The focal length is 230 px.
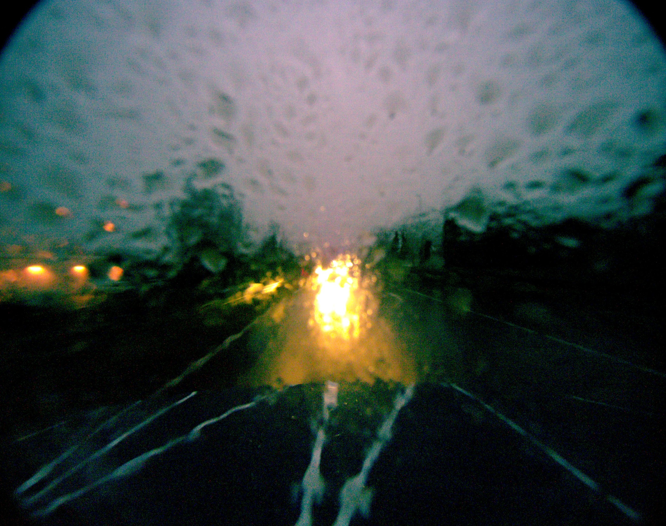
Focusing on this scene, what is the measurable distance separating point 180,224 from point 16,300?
49.6 ft

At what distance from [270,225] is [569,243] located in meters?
43.1

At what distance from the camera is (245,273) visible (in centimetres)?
4952

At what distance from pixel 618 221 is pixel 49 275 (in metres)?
107

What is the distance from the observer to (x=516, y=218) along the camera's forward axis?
4561 centimetres

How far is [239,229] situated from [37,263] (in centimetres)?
3082

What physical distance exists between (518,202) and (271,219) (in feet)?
155

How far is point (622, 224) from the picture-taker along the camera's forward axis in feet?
185

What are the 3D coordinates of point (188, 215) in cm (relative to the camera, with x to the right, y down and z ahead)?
(-701, -239, 1122)

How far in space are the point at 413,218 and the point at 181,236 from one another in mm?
28483

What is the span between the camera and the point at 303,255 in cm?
4796

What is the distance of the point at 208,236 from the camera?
34.8ft

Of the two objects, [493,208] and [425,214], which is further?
[425,214]

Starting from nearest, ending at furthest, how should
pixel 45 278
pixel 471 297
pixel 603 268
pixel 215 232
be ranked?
pixel 215 232, pixel 471 297, pixel 45 278, pixel 603 268

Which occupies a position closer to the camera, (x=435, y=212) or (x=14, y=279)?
(x=14, y=279)

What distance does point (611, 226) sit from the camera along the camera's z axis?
174 ft

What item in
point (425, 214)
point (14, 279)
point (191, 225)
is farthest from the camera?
point (425, 214)

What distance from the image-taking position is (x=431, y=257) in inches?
2063

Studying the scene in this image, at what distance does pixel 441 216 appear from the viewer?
179ft

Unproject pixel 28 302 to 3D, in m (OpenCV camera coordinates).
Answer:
(-20.02, 2.41, 15.29)

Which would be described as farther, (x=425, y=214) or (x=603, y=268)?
(x=425, y=214)

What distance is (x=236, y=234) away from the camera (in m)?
11.4

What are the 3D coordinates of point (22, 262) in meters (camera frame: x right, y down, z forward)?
(-32.59, -0.32, 24.44)
